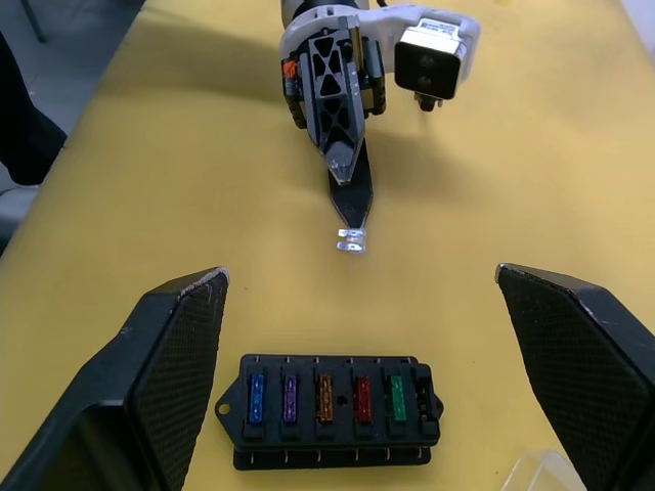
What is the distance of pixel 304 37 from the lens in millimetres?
252

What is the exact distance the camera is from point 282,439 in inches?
7.08

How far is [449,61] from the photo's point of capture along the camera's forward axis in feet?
0.78

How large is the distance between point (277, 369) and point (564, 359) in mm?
143

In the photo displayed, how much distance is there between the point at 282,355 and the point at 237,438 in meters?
0.04

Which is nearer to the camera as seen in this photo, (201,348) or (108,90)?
(201,348)

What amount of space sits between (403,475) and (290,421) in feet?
0.23

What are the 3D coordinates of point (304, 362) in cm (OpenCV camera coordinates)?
(-1.1, 5.9, 19.9)

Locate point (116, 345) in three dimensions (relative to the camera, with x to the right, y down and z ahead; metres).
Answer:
(-0.034, 0.016, 0.064)

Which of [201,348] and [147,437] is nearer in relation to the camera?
[147,437]

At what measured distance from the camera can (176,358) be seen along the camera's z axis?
0.227ft

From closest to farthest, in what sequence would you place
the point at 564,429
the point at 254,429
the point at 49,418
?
the point at 49,418 < the point at 564,429 < the point at 254,429

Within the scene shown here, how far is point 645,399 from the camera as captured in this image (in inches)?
2.24

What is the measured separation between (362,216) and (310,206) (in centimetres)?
3.6

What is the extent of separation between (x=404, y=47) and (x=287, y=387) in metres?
0.20

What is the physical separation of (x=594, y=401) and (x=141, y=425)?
7.3 cm

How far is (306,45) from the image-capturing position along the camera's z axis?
0.816ft

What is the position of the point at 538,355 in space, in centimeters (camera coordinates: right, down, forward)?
(4.5, 2.4, 8.5)

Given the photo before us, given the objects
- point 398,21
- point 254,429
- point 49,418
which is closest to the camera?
point 49,418

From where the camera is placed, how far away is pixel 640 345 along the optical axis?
62 millimetres

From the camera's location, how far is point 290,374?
7.53 inches

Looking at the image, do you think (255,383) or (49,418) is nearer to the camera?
(49,418)

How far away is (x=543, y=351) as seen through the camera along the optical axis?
0.272 feet
